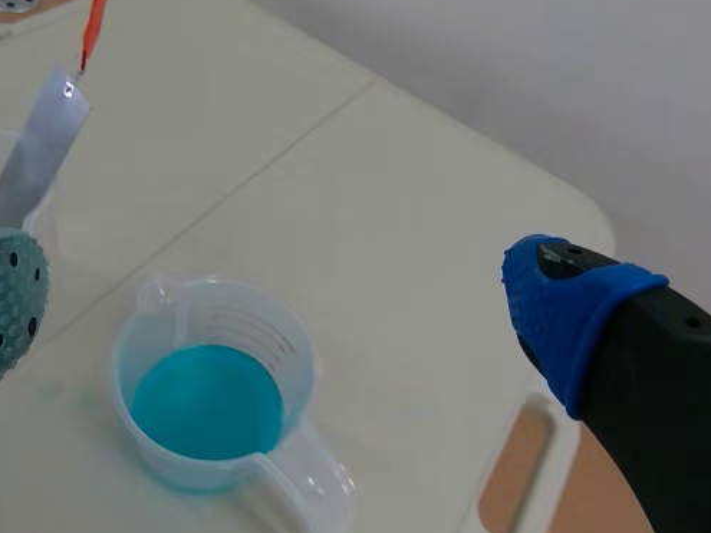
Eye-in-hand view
Tell me which of the table at <420, 200> and the metal plate at <36, 157> sits nearer to the lens. the metal plate
Pixel <107, 65> closer than 100cm to the lens? Answer yes or no. yes
For my depth test, please say which of pixel <104, 453> and pixel <250, 198> is the farther object. pixel <250, 198>
how far between the metal plate at <36, 157> and the table at <420, 200> 28.9cm
What's the range from the camera to pixel <200, 213>? 40.6cm
